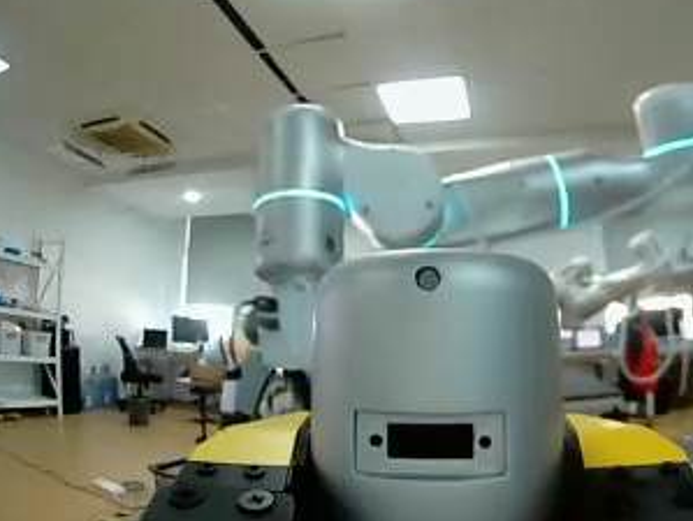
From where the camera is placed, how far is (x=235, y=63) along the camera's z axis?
2.969 m

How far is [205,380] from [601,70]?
3.026 meters

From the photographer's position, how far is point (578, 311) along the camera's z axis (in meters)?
1.621

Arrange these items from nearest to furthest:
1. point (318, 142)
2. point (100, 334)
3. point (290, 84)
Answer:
point (318, 142) < point (290, 84) < point (100, 334)

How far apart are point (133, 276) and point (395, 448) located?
5.971 m

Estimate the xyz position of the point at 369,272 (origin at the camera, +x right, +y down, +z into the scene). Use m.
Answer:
(0.004, 0.002, 0.087)

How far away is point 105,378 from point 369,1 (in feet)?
15.495

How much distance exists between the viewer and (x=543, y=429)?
7.7 centimetres

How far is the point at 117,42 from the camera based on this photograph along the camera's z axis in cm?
266.1

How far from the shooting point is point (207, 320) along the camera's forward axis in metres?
5.669

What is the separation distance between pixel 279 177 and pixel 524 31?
8.464ft

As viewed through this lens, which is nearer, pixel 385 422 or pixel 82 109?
pixel 385 422

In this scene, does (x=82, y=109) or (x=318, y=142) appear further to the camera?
(x=82, y=109)

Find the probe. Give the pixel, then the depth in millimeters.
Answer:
(432, 496), 75 millimeters

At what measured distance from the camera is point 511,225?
1.949 ft

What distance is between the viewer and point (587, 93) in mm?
3096

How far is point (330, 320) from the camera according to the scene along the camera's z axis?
0.299 ft

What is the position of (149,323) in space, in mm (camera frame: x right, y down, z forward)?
(-2423, 791, 5644)
